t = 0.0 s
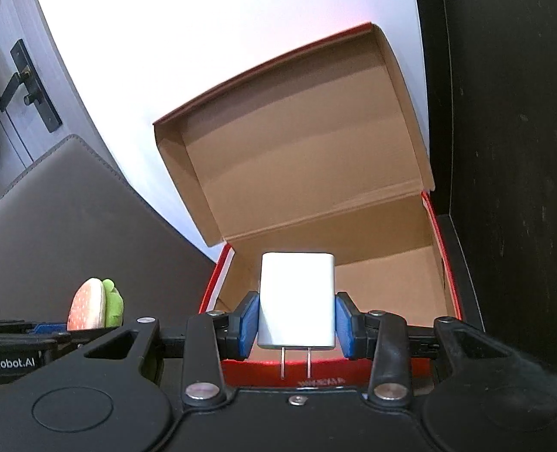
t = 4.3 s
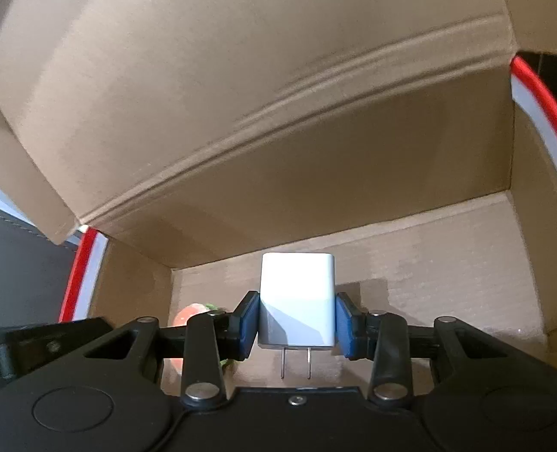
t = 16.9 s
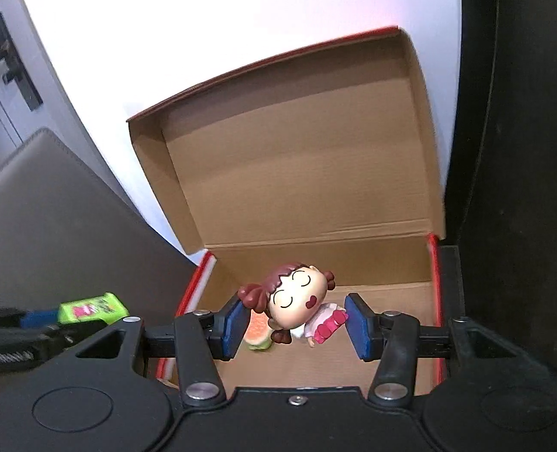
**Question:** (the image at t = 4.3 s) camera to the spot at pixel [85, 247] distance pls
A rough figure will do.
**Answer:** The image puts the spot at pixel [85, 247] at a depth of 229 millimetres.

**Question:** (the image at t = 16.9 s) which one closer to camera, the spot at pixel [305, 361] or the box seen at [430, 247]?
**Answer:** Looking at the spot at pixel [305, 361] and the box seen at [430, 247], the camera sits closer to the box seen at [430, 247].

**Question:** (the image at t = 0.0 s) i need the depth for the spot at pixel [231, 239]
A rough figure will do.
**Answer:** Relative to the camera, the spot at pixel [231, 239] sits at a depth of 499 millimetres.

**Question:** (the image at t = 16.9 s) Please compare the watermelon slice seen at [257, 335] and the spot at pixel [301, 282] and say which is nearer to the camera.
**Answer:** In the depth comparison of the watermelon slice seen at [257, 335] and the spot at pixel [301, 282], the closer one is the spot at pixel [301, 282].

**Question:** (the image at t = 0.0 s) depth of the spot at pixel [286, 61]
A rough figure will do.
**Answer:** The estimated depth of the spot at pixel [286, 61] from the camera is 352 millimetres.

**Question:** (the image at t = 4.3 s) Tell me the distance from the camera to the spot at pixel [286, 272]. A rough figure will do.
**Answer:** The distance between the camera and the spot at pixel [286, 272] comes out to 138 millimetres.

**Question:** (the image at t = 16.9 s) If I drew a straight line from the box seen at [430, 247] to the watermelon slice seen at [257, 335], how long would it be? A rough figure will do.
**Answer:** The distance from the box seen at [430, 247] to the watermelon slice seen at [257, 335] is 241 millimetres.

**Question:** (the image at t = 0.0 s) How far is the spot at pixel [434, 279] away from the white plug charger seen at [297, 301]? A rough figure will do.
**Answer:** In the real scene, the spot at pixel [434, 279] and the white plug charger seen at [297, 301] are separated by 347 millimetres, point to point.

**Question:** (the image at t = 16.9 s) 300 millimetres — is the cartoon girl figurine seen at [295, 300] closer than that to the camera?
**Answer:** Yes.

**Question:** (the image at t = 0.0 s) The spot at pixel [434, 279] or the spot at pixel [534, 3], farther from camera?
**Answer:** Between the spot at pixel [434, 279] and the spot at pixel [534, 3], the one lying at greater depth is the spot at pixel [434, 279].

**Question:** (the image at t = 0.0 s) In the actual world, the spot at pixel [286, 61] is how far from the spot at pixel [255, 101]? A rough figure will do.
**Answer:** distance from the spot at pixel [286, 61] to the spot at pixel [255, 101] is roughly 80 millimetres

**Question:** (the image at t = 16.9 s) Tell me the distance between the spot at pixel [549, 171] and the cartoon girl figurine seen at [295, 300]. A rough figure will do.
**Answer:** The 3D distance between the spot at pixel [549, 171] and the cartoon girl figurine seen at [295, 300] comes to 174 millimetres.

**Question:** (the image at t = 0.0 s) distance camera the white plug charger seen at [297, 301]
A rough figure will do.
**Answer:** The camera is separated from the white plug charger seen at [297, 301] by 129 millimetres.

